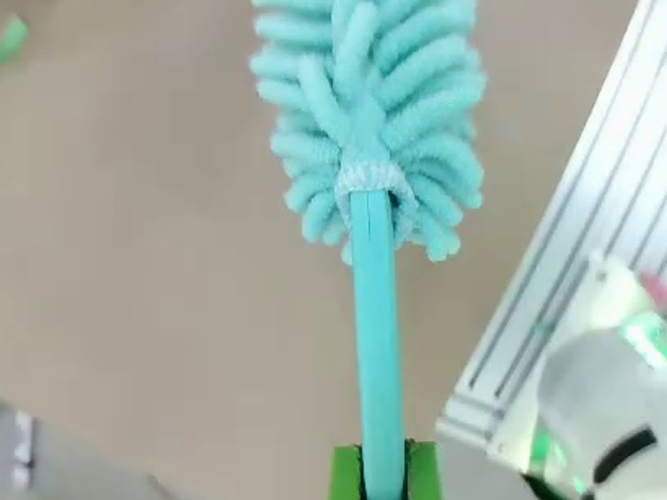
[request] What is the distance between the camera and the surface at (312, 144) in millimetres? Just the number.
[reply] 146
[request] Not the pixel distance, the real one: how far is the surface at (77, 302) from the surface at (364, 103) in millimetres? Just the number.
[reply] 398
[request] Which lies at the greater depth: the surface at (382, 385) or the surface at (507, 28)?
[reply] surface at (507, 28)
[request] Depth check: which is nearer the camera, the surface at (77, 302) or the surface at (351, 82)?
[reply] surface at (351, 82)
